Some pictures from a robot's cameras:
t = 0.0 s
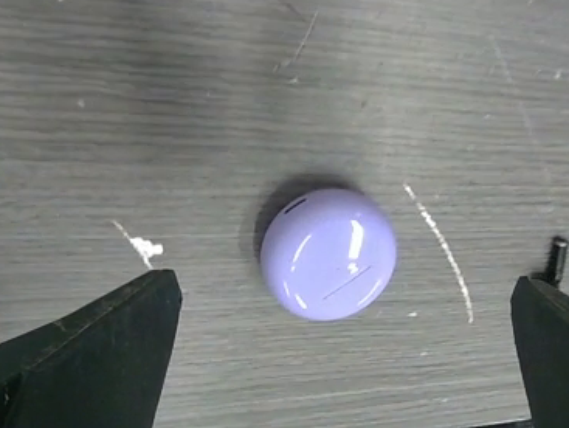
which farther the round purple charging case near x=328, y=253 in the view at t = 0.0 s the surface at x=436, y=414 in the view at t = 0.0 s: the surface at x=436, y=414 in the view at t = 0.0 s
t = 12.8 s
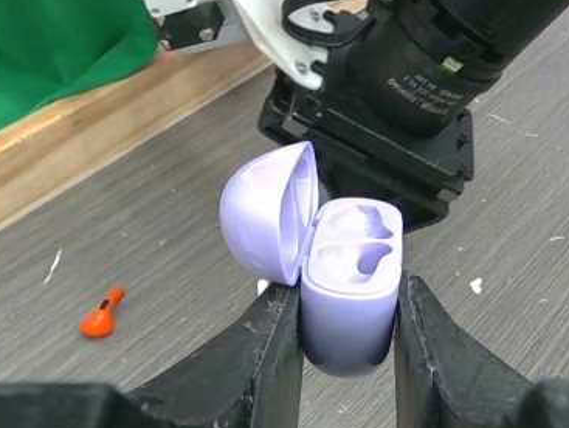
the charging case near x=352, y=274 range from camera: 12.5 cm
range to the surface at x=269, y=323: 10.8 cm
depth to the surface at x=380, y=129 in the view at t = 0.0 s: 21.6 cm
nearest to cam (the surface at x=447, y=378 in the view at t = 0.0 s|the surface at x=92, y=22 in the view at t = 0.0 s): the surface at x=92, y=22 in the view at t = 0.0 s
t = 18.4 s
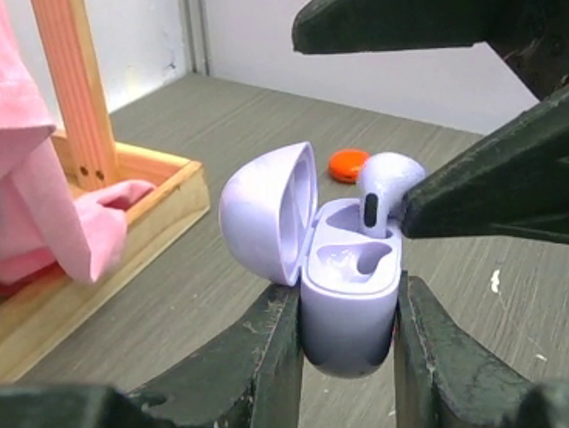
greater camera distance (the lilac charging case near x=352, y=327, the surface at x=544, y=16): the surface at x=544, y=16
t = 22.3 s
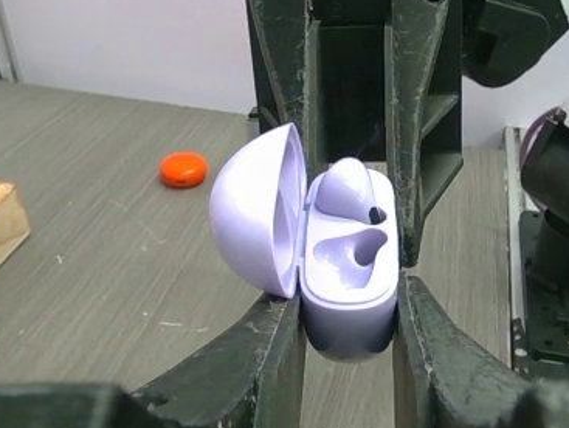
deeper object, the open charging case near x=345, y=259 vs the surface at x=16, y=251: the surface at x=16, y=251
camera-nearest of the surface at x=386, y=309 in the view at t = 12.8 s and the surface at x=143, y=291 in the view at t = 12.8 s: the surface at x=386, y=309 in the view at t = 12.8 s
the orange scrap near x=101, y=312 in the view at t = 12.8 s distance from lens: 32.3 cm
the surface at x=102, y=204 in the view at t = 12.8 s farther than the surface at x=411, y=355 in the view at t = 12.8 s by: 29.8 cm
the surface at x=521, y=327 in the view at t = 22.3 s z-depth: 47.5 cm
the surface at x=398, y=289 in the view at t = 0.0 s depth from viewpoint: 24.7 cm
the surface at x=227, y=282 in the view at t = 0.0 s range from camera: 22.7 cm
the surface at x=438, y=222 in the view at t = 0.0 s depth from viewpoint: 23.8 cm
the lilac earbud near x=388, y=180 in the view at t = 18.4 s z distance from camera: 13.9 cm
